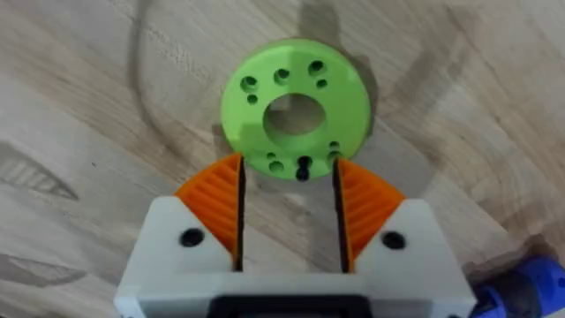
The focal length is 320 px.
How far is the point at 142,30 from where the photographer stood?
184 mm

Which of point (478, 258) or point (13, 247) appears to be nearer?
point (478, 258)

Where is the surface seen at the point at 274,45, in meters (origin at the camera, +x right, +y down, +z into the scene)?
(-0.007, -0.059, 0.175)

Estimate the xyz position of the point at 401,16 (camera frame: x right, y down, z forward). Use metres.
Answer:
(0.062, -0.074, 0.173)

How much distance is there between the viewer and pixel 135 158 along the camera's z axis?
0.235 meters

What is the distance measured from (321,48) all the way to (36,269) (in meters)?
0.345

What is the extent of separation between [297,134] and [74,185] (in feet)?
0.596

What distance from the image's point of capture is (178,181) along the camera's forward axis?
244mm

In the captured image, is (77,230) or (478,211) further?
(77,230)

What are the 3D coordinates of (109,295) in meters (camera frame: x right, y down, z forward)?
(-0.182, 0.146, 0.332)

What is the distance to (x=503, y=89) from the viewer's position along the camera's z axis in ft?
0.629

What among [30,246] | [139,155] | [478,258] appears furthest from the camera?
[30,246]

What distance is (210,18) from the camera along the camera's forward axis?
0.179 metres

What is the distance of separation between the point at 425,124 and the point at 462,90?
1.14 inches

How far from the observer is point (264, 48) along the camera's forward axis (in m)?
0.177

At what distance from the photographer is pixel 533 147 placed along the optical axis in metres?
0.212

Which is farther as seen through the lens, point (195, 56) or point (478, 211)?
point (478, 211)

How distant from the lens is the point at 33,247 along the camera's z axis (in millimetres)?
298

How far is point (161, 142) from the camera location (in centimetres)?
22.5

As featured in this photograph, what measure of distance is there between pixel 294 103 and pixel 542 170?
0.177m

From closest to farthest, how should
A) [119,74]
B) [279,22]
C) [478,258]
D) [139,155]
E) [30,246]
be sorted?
[279,22] → [119,74] → [139,155] → [478,258] → [30,246]

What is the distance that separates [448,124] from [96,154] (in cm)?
24.4

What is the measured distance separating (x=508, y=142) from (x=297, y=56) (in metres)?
0.152
